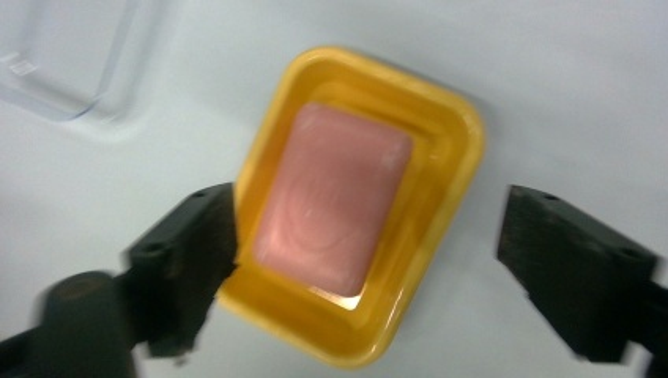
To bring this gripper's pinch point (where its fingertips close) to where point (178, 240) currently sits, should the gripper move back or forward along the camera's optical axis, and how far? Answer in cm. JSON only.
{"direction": "back", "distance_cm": 4.6}

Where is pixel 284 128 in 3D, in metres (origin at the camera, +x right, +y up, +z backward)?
(-0.023, 0.029, -0.163)

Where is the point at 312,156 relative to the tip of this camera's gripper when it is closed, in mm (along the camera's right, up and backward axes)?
(-18, 20, -33)

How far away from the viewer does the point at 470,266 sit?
0.176 metres

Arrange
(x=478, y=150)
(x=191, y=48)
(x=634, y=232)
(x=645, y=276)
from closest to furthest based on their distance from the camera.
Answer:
(x=645, y=276), (x=478, y=150), (x=634, y=232), (x=191, y=48)

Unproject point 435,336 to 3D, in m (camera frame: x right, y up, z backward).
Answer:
(0.054, -0.078, -0.179)

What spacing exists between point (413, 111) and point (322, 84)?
0.045 meters

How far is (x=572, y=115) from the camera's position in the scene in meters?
0.168

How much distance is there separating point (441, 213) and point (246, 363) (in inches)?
5.52

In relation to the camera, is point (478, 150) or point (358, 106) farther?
point (358, 106)

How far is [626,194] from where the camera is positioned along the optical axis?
0.542 feet

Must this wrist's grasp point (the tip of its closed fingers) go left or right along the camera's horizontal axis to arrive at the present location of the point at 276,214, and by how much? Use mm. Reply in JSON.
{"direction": "left", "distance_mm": 33}

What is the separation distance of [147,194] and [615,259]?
0.707 feet

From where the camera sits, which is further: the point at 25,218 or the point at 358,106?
the point at 25,218

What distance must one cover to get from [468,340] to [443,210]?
0.081m

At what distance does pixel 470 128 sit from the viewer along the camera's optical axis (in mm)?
141

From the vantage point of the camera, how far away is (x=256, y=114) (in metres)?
0.193

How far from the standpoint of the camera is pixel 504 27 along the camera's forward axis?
0.567 feet

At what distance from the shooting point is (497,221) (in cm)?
17.4

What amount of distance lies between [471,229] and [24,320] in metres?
0.278

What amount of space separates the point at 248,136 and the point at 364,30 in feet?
0.282

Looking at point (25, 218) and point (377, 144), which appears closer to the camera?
point (377, 144)

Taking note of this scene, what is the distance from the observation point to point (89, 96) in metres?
0.208

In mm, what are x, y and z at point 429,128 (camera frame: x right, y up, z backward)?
(46, 29, -163)

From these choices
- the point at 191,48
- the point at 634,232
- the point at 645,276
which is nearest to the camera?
the point at 645,276

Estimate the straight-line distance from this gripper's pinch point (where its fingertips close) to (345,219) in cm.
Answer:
3.1

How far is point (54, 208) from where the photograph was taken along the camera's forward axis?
0.698 ft
